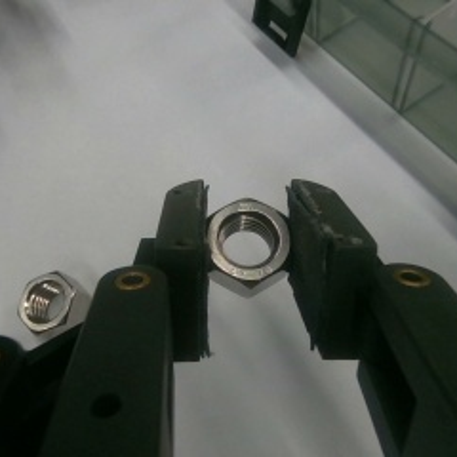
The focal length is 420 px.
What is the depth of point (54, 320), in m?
0.139
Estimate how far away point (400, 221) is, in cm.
14.0
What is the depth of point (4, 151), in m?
0.191
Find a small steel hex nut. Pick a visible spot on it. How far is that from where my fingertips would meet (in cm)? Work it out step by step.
Where the fingertips would meet: pixel (251, 252), depth ≈ 11.2 cm
Small steel hex nut: pixel (244, 216), depth ≈ 9.6 cm
Ahead = object depth - fingertip depth = 9.6 - 11.2 = -1.6 cm
Right of the fingertips ≈ -0.3 cm
Down from the fingertips ≈ -0.9 cm
Distance = √(ahead² + right² + down²) = √((-1.6)² + (-0.3)² + (-0.9)²) = 1.9 cm
